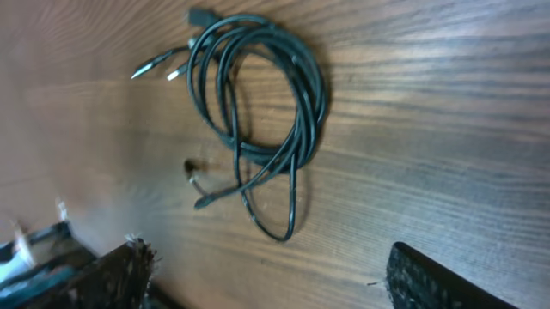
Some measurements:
depth to the surface at (364, 22) (centimeters) = 16
sensor-to-surface at (466, 165) distance (centimeters) = 15
direct distance the surface at (528, 262)–the surface at (296, 142) (centimeters) = 15
how much farther the surface at (220, 153) is than the surface at (528, 262) (centimeters) = 14
camera distance the surface at (55, 132) minus the surface at (411, 264) (centimeters) = 56
distance from the surface at (466, 165) to the surface at (220, 153) (centimeters) = 21
